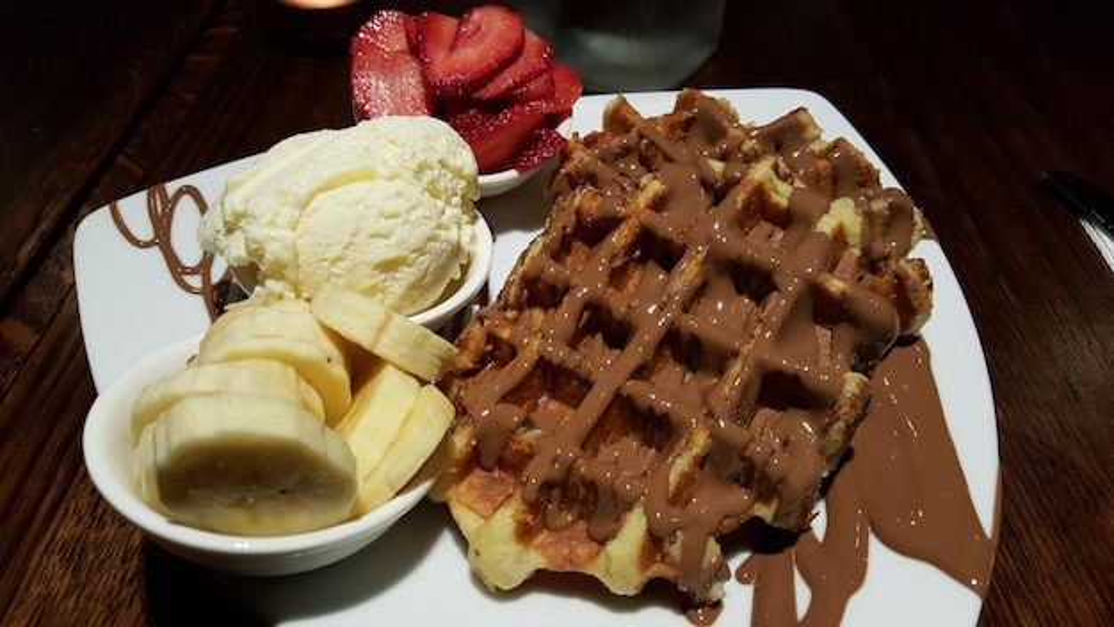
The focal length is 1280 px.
What would you say the width of the strawberry slice at pixel column 387, row 70 is in millimetres? Return JSON.
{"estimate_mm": 23}
the waffle at pixel column 677, row 348, width
Give it in millimetres. Return JSON.
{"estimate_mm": 91}
Which object lies further away from the lens, the waffle at pixel column 677, row 348 or the white bowl at pixel column 214, row 544? Return JSON.
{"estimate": "waffle"}
What's the span of the vanilla ice cream scoop along its longest direction in millimetres? Return JSON.
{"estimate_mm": 73}
Given the banana slice at pixel column 250, row 467 and the vanilla ice cream scoop, return the one closer to the camera. Return JSON.
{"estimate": "banana slice"}
Report the depth value at the strawberry slice at pixel column 387, row 70. Give it in millimetres. Return JSON.
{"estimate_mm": 416}
In three-dimensional space, how far apart are the waffle at pixel column 677, row 348 and the white bowl at pixel column 214, row 544 in millimetres? Return JSON.
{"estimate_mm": 120}
